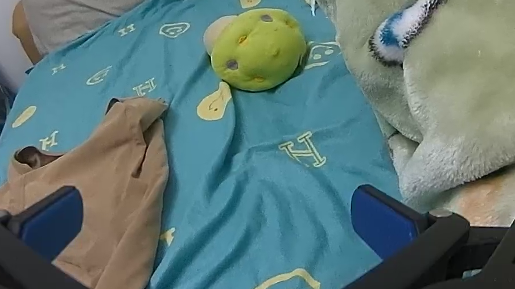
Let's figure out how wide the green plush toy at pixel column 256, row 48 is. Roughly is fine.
13 centimeters.
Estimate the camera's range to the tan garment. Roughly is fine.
48 centimeters.
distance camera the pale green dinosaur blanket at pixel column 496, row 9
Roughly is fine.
21 centimeters.
